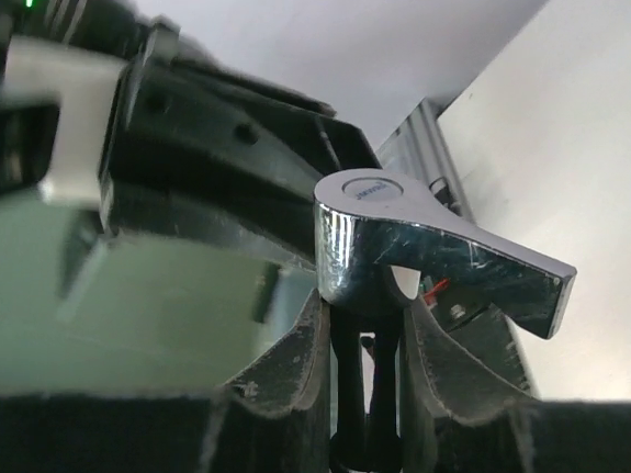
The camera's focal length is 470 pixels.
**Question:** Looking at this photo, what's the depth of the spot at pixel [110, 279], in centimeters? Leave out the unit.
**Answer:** 181.6

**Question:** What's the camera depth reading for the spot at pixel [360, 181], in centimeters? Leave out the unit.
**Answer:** 12.3

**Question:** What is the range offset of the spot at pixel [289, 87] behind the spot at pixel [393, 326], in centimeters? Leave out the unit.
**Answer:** 64.9

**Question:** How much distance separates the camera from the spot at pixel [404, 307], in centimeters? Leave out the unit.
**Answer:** 11.8

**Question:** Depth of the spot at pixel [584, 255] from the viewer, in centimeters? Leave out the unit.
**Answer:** 42.5

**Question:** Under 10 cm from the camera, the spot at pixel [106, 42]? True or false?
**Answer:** False

